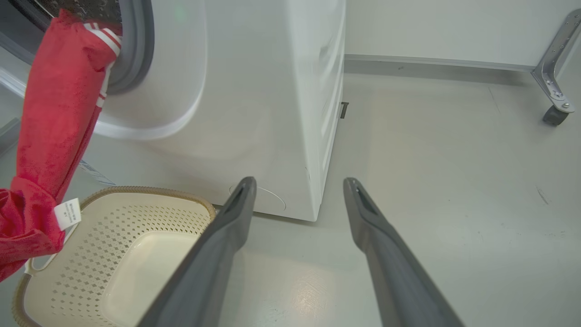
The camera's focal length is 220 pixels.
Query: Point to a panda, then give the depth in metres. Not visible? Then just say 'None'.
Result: None
Query: What is the depth value of the spot at pixel (464, 28)? Reply in plain English.
Result: Approximately 0.57 m.
Query: Locate the basket with one point. Not visible? Then just say 'None'.
Result: (114, 254)
